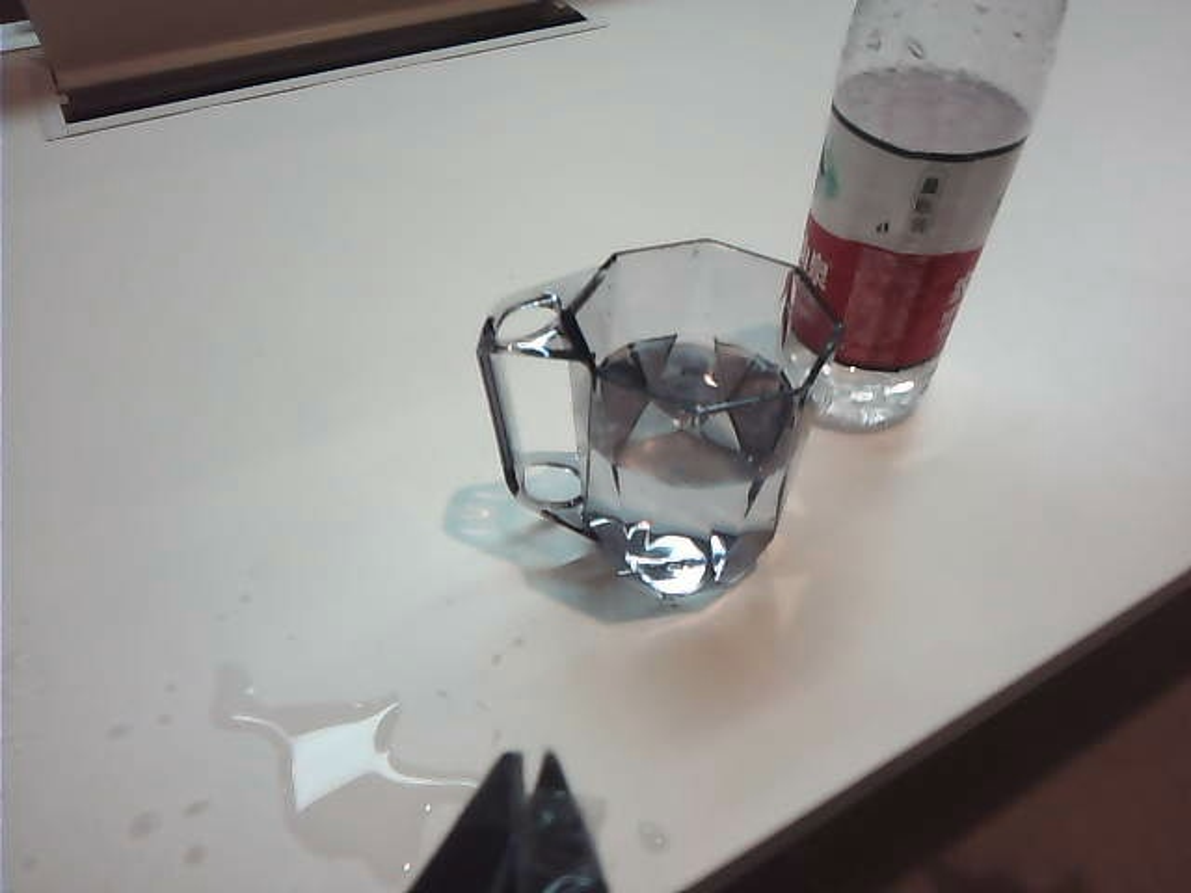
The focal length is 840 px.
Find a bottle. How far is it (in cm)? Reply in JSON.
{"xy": [940, 82], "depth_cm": 26.3}
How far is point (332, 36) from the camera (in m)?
0.623
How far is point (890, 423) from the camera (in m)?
0.365
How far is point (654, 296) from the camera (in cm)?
27.7
